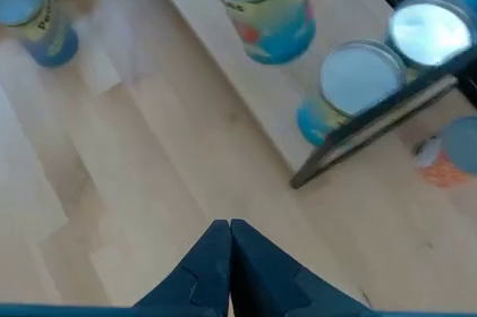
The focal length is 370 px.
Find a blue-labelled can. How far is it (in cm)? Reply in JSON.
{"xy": [361, 69], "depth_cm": 29.6}
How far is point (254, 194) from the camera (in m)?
0.420
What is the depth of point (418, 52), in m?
0.293
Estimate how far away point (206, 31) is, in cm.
42.3
